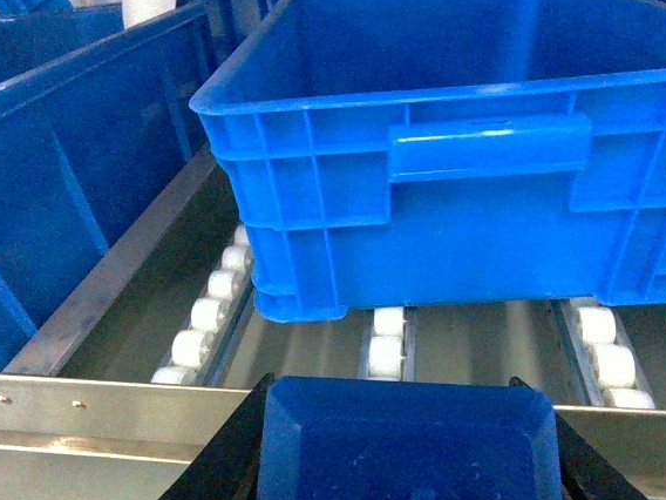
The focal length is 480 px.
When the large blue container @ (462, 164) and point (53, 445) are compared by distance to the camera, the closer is the large blue container @ (462, 164).
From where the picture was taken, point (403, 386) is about 7.1 centimetres away.
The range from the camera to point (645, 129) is 23.6 centimetres.
